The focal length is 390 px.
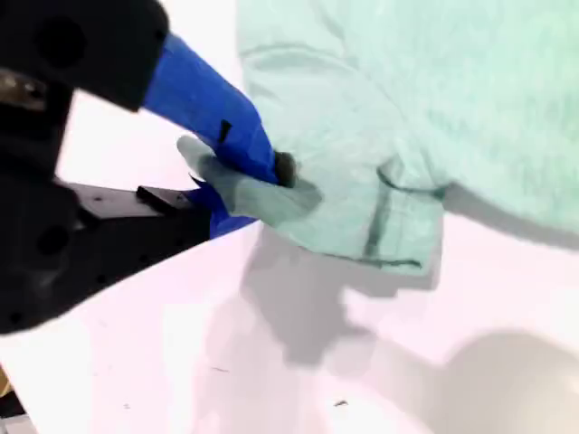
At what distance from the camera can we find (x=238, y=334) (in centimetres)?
14.5

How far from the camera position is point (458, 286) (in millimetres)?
97

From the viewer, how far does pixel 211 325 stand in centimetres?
15.6

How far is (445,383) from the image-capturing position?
9.7 cm

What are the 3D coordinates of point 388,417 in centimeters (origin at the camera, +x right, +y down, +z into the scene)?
(2.1, 6.1, 10.6)

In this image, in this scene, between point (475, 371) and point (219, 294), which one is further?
point (219, 294)

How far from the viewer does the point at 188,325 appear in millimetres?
165

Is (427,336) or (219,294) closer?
(427,336)

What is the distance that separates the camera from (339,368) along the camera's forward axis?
0.383 ft

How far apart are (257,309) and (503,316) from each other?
0.08 meters

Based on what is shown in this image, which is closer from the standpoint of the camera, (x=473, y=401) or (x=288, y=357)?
(x=473, y=401)

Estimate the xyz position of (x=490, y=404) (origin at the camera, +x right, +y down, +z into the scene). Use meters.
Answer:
(0.041, 0.049, 0.091)

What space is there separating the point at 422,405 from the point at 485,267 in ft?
0.14

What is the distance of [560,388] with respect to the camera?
8.3cm

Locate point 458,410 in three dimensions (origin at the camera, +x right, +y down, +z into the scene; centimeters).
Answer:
(3.5, 5.3, 9.5)

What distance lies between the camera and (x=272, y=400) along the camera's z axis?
0.433 ft

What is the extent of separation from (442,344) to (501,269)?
0.03 metres

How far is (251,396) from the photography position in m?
0.14

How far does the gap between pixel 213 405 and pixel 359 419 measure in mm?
66

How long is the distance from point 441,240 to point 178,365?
0.13 metres

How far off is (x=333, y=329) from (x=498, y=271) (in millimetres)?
52
